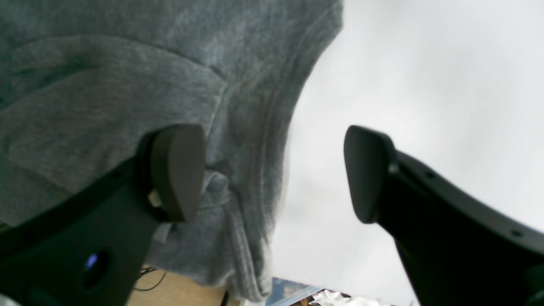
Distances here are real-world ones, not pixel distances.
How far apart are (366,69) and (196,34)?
0.116 metres

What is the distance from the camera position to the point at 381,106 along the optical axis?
16.6 centimetres

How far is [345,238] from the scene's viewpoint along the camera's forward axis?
187 millimetres

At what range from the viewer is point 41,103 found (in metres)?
0.153

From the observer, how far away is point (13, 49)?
15.3 centimetres

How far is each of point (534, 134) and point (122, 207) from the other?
0.829ft

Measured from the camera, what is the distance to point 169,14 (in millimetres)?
147

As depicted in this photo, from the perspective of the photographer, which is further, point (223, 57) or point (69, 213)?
point (223, 57)

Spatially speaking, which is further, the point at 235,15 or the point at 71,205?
the point at 235,15

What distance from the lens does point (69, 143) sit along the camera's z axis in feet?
0.507

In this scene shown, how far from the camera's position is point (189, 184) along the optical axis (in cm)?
8.6

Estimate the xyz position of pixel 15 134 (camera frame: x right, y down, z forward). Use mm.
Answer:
(-172, -12, 154)

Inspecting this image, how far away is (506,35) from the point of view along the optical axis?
0.499 ft

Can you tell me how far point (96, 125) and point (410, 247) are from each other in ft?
0.611

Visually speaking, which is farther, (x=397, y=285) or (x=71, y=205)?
(x=397, y=285)

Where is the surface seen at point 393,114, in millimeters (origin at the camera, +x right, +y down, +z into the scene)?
(87, -28, 167)

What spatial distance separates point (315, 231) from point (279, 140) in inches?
3.29

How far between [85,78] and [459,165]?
0.270 m

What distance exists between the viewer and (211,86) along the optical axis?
6.20 inches

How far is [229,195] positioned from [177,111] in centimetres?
6.9

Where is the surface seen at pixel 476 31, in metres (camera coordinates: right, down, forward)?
(0.136, -0.081, 0.153)
